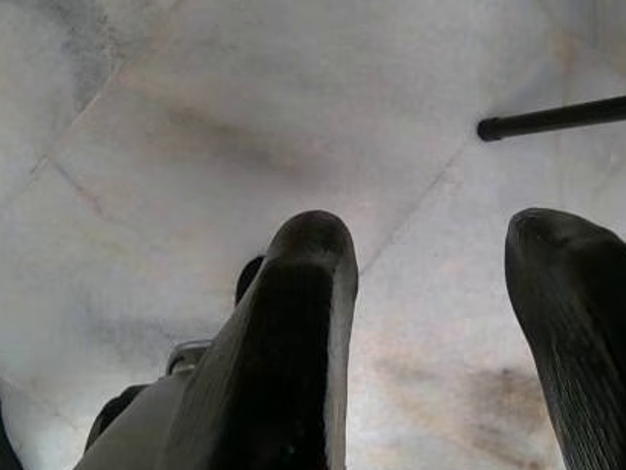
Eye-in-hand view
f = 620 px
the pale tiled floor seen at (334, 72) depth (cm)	63.1
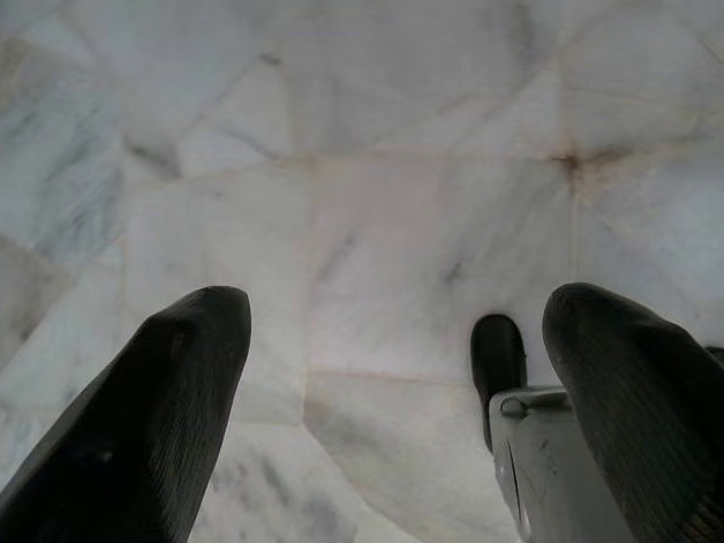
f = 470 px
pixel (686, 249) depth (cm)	60.9
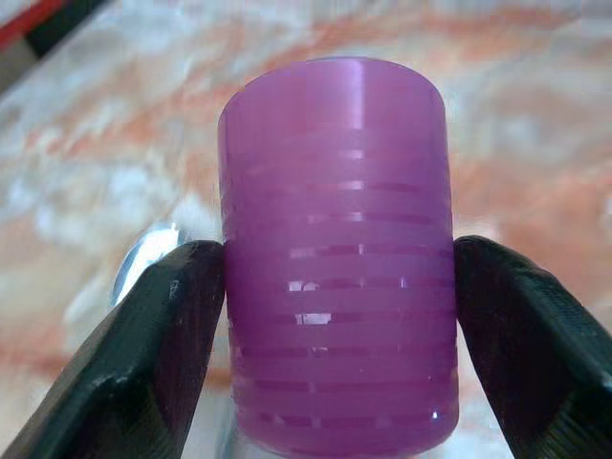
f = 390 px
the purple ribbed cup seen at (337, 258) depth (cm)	8.1
